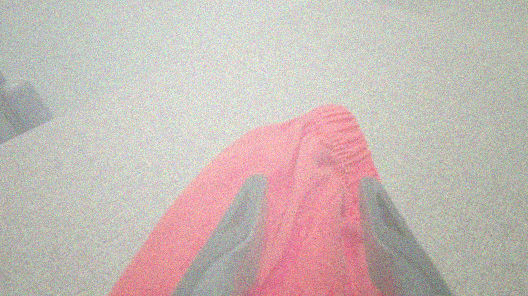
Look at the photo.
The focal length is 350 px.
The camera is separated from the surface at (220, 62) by 34 centimeters.
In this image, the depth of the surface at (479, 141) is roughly 25 centimeters.
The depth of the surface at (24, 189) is 23 centimeters.
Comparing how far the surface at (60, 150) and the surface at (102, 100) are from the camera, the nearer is the surface at (60, 150).
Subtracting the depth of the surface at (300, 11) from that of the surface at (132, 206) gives -21 centimeters.
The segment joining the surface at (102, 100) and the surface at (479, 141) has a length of 31 centimeters.
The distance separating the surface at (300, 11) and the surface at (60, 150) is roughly 30 centimeters.
